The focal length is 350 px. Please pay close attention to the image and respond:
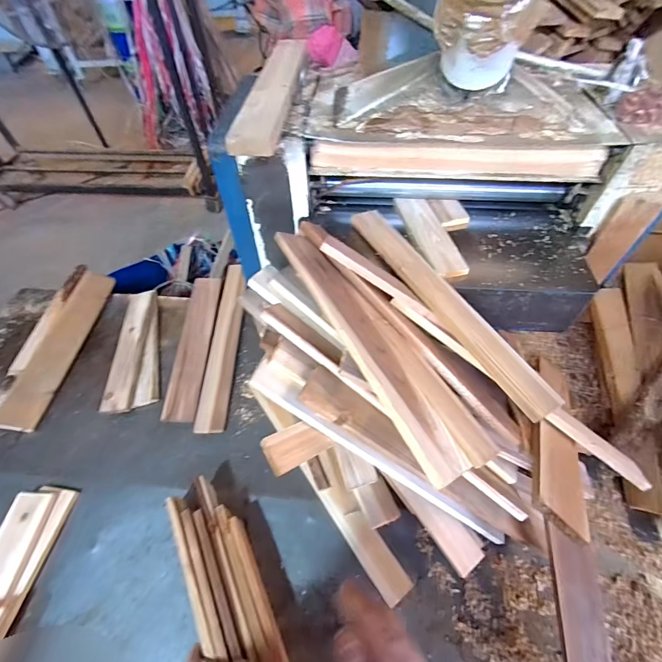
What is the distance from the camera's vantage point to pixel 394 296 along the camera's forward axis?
23.35 inches

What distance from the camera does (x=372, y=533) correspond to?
599 mm

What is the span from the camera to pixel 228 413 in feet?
2.544

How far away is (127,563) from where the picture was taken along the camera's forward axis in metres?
0.611

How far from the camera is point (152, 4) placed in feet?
4.672

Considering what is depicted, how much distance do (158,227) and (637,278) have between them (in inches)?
84.83

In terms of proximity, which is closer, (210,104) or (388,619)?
(388,619)

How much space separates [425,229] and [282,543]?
0.652 meters

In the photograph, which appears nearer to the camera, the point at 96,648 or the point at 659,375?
the point at 96,648

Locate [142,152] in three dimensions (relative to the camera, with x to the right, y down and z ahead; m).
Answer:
(-1.215, -1.152, 2.273)

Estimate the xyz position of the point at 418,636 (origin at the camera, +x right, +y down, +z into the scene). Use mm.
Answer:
(137, 480, 554)

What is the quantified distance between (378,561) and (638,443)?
21.17 inches

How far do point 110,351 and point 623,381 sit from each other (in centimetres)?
117.4

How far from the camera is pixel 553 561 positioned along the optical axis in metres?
0.510

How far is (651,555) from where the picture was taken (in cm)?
60.0

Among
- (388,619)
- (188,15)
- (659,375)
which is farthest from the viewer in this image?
(188,15)

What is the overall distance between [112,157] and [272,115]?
226.3 centimetres

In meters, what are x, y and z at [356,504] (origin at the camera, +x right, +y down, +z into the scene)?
(0.045, 0.302, 0.612)

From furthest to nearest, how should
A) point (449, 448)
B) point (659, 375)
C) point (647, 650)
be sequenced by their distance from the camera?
point (659, 375)
point (647, 650)
point (449, 448)

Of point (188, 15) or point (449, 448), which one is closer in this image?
point (449, 448)

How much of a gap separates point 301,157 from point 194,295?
1.607 feet

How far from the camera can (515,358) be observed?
0.532 metres

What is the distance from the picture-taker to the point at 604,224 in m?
0.688
